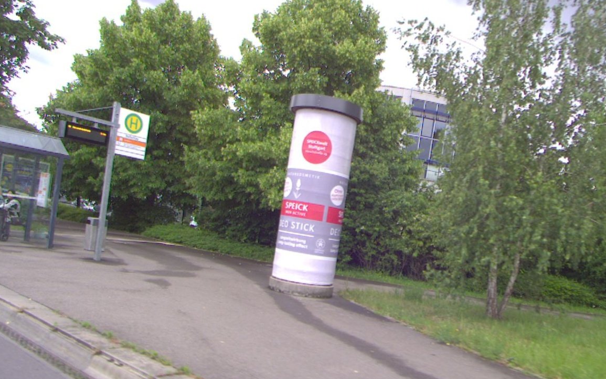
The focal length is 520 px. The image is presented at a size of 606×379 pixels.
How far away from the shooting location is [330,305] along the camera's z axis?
401 inches

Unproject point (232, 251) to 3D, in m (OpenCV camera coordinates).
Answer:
(-2.82, 2.43, 21.36)

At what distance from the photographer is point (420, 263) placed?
19503 mm

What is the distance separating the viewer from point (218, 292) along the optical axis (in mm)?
9806

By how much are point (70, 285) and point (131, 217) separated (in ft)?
66.2

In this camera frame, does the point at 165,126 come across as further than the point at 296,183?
Yes

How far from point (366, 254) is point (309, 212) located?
9.73 m

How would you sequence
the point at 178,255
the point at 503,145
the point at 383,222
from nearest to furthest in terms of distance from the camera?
the point at 503,145 → the point at 178,255 → the point at 383,222

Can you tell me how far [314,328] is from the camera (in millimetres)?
7499

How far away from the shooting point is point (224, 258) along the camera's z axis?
18.8m

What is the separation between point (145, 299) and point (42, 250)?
6.21 metres

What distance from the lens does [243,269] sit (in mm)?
15219

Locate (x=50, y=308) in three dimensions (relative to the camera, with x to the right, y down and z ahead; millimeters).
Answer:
(-3139, 1446, 6801)

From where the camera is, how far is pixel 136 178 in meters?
25.1

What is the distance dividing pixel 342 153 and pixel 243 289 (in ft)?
11.5

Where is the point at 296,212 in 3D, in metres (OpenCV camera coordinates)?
(-0.12, 0.49, 11.24)

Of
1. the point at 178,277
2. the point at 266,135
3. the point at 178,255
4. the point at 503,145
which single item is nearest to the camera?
the point at 503,145

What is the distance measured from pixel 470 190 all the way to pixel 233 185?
12162 millimetres

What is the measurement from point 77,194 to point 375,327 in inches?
1000

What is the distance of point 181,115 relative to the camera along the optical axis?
2580 cm

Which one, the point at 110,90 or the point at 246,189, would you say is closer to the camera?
the point at 246,189

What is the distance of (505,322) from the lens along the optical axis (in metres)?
10.1

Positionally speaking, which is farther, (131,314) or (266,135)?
(266,135)
